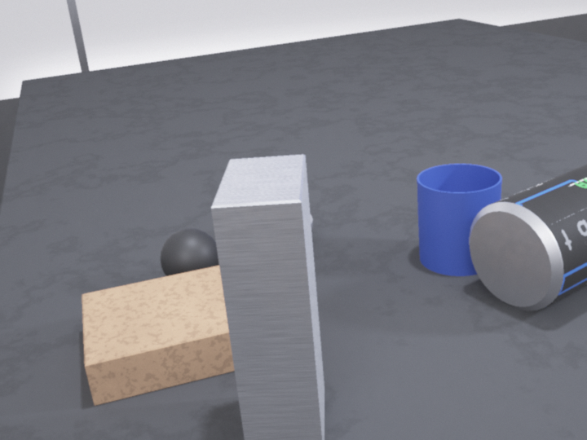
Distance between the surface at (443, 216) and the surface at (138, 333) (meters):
0.200
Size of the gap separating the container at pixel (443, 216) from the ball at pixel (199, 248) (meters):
0.135
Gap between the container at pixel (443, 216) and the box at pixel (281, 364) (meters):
0.139
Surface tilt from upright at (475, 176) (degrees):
0
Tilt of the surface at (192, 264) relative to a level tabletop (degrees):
77
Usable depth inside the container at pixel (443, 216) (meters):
0.055
